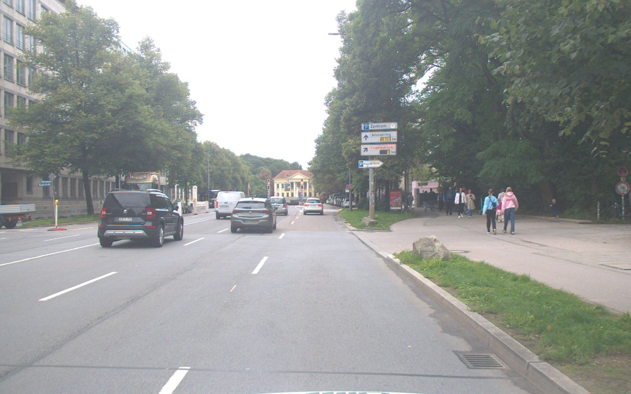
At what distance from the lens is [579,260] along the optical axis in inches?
460

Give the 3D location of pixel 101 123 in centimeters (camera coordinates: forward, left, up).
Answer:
(4006, 1600, 523)

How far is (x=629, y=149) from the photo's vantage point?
81.0ft

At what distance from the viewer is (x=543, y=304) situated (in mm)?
6865

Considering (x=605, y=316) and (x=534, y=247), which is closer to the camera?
(x=605, y=316)

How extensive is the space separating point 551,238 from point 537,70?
14469mm

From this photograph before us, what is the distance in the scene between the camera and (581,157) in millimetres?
25929

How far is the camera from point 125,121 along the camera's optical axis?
48028 millimetres

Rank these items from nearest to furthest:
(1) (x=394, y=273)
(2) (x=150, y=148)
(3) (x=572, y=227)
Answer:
(1) (x=394, y=273) → (3) (x=572, y=227) → (2) (x=150, y=148)

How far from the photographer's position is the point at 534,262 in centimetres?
1166

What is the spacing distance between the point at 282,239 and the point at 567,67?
15.5 meters

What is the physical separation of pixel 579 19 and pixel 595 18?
12 centimetres

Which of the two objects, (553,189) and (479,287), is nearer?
(479,287)

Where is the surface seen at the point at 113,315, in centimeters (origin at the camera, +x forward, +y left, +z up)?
(684, 258, -145)

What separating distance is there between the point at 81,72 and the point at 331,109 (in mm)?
21158

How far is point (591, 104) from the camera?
4.83 m

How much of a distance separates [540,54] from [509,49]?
32.7 inches

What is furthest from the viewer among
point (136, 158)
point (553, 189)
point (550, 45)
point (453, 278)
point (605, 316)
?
point (136, 158)

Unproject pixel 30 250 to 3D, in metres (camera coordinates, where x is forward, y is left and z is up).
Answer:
(16.06, 8.55, -1.54)

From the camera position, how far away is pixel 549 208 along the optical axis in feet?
100

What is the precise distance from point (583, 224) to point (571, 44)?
21.7 m

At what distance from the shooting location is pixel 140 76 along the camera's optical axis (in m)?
45.9
